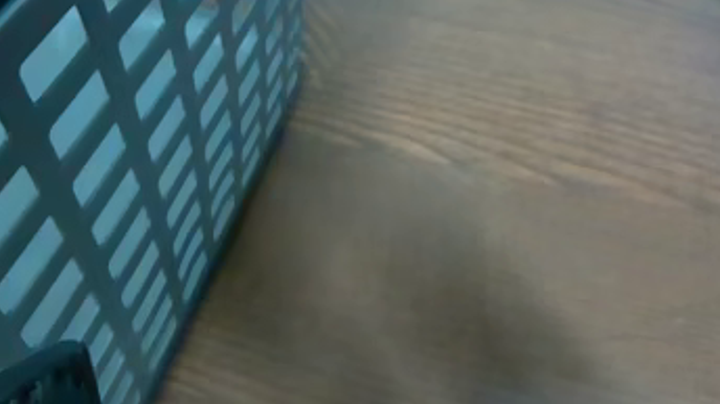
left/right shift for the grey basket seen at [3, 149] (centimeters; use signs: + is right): -9.3
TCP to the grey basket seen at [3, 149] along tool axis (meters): 0.067
